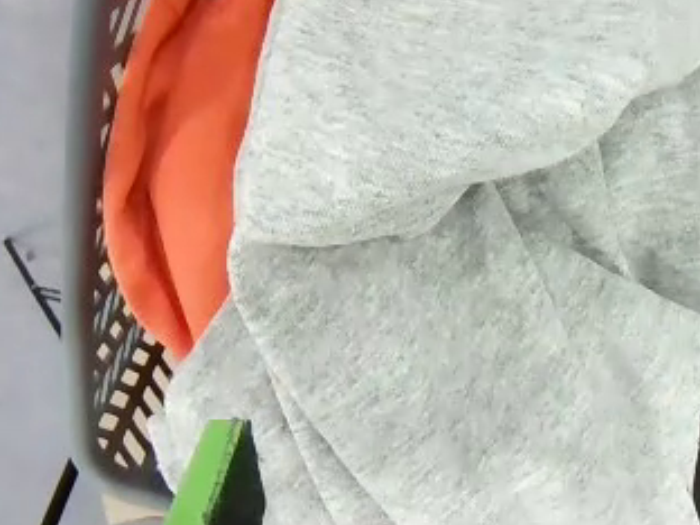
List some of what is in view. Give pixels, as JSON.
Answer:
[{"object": "grey sweatshirt", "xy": [508, 191]}]

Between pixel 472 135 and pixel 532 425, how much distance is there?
0.072 meters

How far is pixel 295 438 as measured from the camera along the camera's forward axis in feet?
0.597

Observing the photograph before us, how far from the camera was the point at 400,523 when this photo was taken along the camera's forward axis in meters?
0.176

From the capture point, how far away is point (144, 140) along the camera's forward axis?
222mm

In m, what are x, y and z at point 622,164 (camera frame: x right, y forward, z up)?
(0.069, 0.197, 0.024)

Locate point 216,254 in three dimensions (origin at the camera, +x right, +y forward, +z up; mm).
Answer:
(-33, 200, 2)

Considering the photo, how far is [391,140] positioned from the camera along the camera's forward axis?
14.6 cm

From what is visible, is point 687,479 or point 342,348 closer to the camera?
point 342,348

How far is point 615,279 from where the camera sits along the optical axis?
0.187 m

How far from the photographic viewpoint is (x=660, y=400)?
0.189 m

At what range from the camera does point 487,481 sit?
0.178 meters

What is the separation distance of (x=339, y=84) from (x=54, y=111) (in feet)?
4.322

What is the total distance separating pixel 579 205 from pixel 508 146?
0.168 ft

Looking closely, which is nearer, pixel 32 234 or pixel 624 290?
pixel 624 290

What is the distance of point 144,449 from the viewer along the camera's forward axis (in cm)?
30.6

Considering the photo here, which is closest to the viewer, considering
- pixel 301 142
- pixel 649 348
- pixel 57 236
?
pixel 301 142
